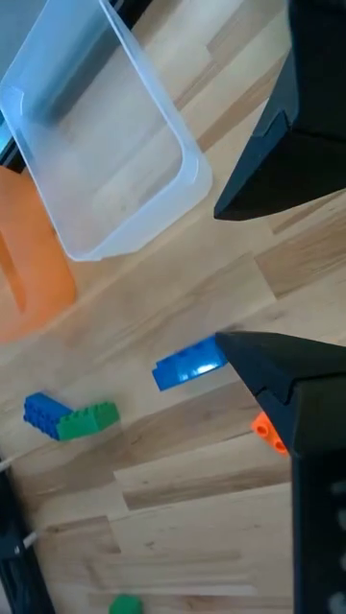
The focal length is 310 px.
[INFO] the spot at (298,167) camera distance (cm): 7.1
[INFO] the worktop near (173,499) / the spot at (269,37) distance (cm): 39.9
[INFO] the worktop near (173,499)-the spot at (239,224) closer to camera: spot at (239,224)
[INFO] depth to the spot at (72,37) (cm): 26.4
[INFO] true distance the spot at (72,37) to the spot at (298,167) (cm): 29.7
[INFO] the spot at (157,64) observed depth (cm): 26.7
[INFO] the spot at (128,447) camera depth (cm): 32.6
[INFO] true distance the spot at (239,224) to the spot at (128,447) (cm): 25.1
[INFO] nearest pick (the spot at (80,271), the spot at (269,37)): spot at (269,37)
